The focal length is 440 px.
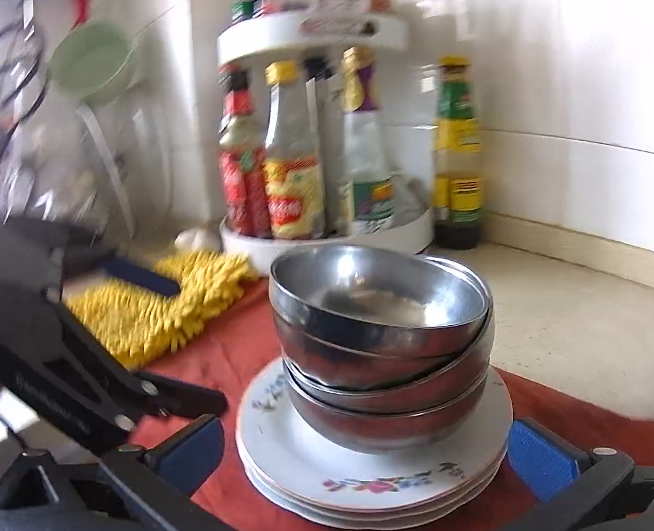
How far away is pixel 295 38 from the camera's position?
0.46 m

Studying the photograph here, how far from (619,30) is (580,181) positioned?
0.24 m

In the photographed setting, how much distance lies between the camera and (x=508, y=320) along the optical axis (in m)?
0.45

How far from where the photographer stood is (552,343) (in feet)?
1.29

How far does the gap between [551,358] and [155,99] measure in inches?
29.80

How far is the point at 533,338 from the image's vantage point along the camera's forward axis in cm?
40.7

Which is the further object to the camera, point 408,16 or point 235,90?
point 408,16

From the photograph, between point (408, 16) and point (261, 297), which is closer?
point (261, 297)

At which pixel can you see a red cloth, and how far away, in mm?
(598, 415), 256 mm

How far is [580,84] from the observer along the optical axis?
523 mm

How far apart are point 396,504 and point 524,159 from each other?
1.954 feet

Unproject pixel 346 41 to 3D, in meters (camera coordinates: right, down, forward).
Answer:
(0.018, -0.265, 0.473)

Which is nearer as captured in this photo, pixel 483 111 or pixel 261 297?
pixel 261 297

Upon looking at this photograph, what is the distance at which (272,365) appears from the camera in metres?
0.32

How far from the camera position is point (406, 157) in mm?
717

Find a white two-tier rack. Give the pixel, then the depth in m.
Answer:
(326, 143), 0.564 m

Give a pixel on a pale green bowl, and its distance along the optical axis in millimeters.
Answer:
(93, 61), 664 millimeters

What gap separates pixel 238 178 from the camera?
1.783 ft

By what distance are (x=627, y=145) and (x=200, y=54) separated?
0.66 m

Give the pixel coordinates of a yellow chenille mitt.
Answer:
[167, 309]

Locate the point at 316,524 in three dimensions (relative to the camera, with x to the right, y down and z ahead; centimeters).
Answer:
(-0.8, 14.0, 21.1)
